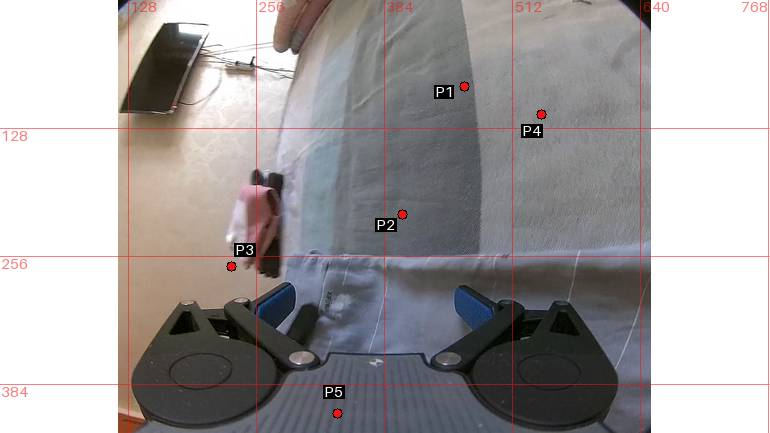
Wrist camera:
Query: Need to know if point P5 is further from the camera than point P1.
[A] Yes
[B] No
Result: B
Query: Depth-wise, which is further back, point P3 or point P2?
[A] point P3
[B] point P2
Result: A
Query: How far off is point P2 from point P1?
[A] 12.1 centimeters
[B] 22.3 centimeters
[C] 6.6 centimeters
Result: A
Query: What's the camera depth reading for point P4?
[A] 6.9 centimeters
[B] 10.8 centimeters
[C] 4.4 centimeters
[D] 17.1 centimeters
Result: B
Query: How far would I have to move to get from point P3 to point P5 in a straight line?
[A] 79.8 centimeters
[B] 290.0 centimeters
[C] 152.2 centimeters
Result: C
